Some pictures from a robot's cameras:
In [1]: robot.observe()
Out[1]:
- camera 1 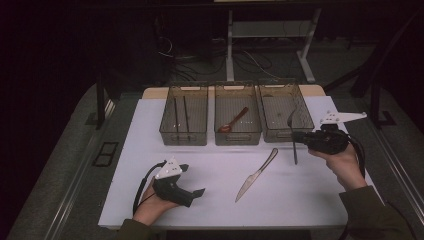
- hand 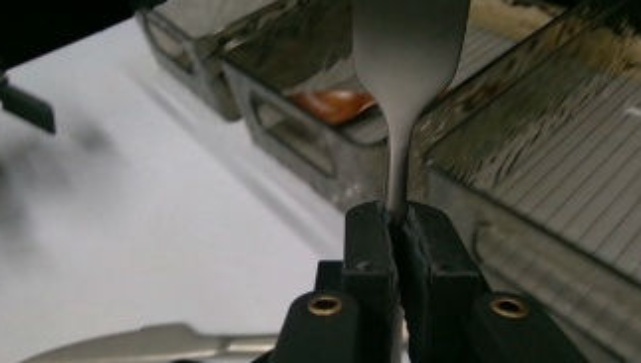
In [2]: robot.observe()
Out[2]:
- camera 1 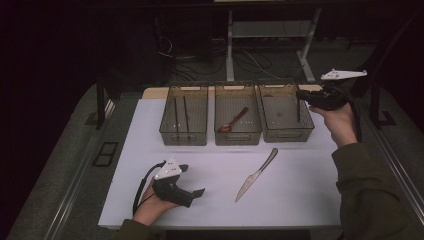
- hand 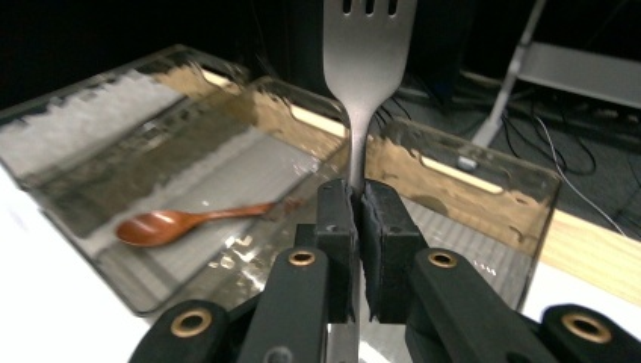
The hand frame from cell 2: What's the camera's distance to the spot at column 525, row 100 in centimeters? ~163.3 cm.
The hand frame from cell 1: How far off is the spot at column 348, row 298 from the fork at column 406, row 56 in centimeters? ~6.0 cm.
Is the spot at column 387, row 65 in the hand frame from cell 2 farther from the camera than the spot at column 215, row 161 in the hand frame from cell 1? No.
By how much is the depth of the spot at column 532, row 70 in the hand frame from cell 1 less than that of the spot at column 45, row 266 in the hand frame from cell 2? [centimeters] 6.3 cm.
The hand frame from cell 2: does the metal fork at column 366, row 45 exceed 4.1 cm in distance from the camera Yes.
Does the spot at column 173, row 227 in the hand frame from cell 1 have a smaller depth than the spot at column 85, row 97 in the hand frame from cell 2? Yes.
